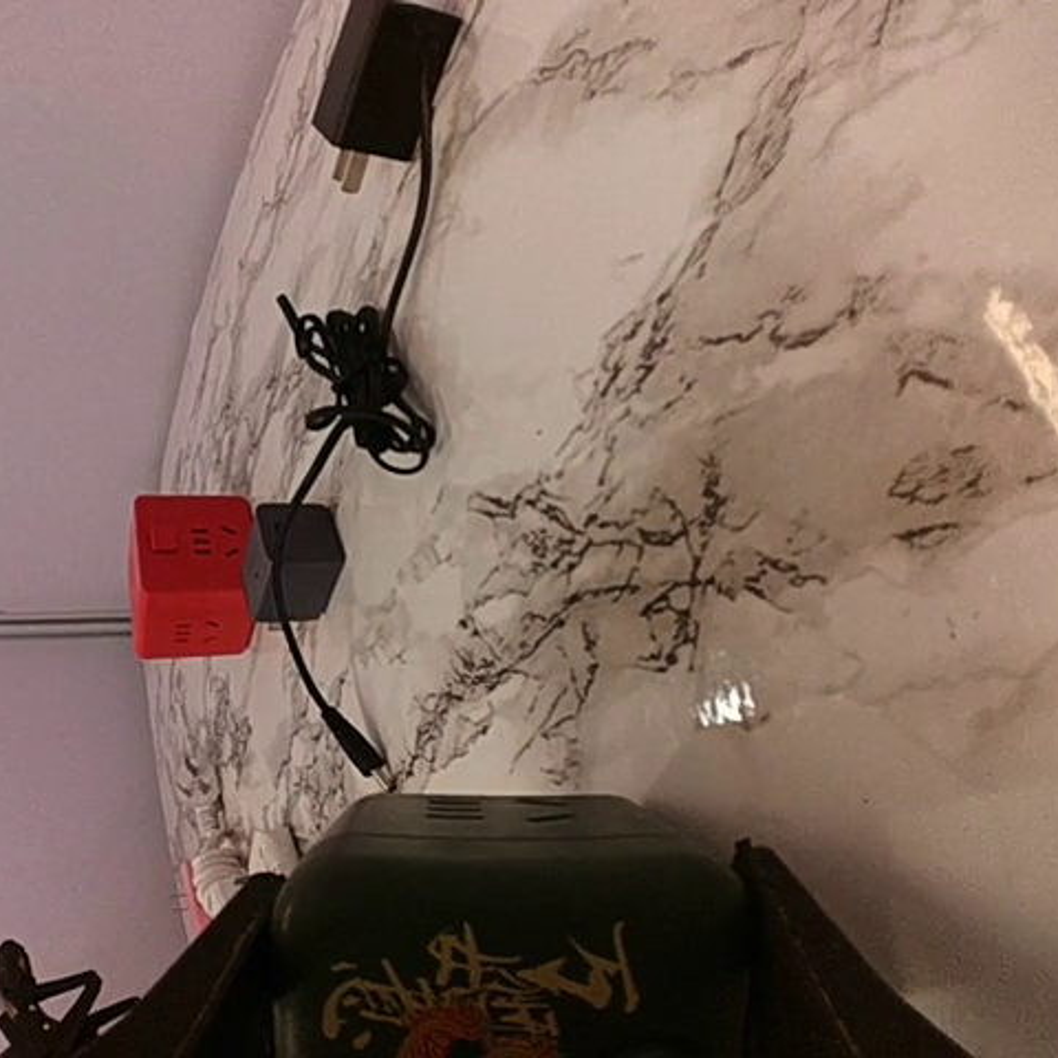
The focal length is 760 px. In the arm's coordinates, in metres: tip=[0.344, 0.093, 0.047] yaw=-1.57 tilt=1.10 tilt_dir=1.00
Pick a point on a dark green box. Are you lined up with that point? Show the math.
Dark green box: at (505, 929)
Going straight down, the gripper lands at: (711, 839)
Offset right in the image ≈ 0.019 m, ignoring height (the point only appears left of the landing spot because of the viewpoint)
Offset up in the image ≈ 0.008 m, ignoring height (the point only appears below the landing spot because of the viewpoint)
Image right, in the arm's axes = (cos(yaw), sin(yaw)) = (cos(-1.57), sin(-1.57)) = (0.001, -1.000)
Image up, in the arm's axes = (-sin(yaw), cos(yaw)) = (1.000, 0.001)
Move = offset right × image right + offset up × image up = 0.019 × (0.001, -1.000) + 0.008 × (1.000, 0.001) = (0.008, -0.019) m
Target = tip + move = (0.344, 0.093) + (0.008, -0.019) = (0.352, 0.074) m
Length of the move = √(0.008² + (-0.019)²) = 0.021 m
Lined up (within 0.02 m)? 0.021 ≥ 0.02, so no
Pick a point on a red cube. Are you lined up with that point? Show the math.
Red cube: at (190, 578)
Going straight down, the gripper lands at: (711, 839)
Offset right in the image ≈ -0.268 m
Offset up in the image ≈ 0.040 m
Image right, in the arm's axes = (cos(yaw), sin(yaw)) = (cos(-1.57), sin(-1.57)) = (0.001, -1.000)
Image up, in the arm's axes = (-sin(yaw), cos(yaw)) = (1.000, 0.001)
Move = offset right × image right + offset up × image up = -0.268 × (0.001, -1.000) + 0.040 × (1.000, 0.001) = (0.040, 0.268) m
Target = tip + move = (0.344, 0.093) + (0.040, 0.268) = (0.384, 0.361) m
Length of the move = √(0.040² + 0.268²) = 0.271 m
Lined up (within 0.02 m)? 0.271 ≥ 0.02, so no
